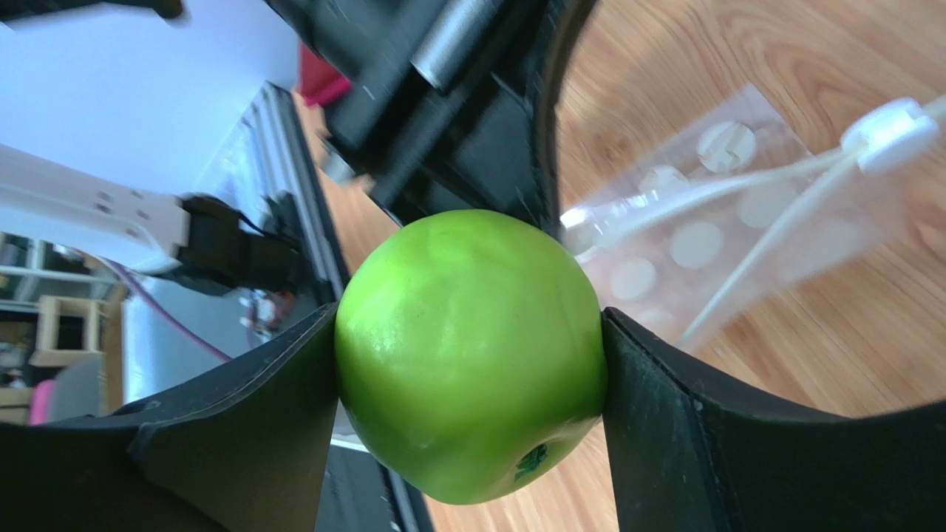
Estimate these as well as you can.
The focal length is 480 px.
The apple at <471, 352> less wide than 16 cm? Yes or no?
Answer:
yes
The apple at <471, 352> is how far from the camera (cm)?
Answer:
approximately 10.7 cm
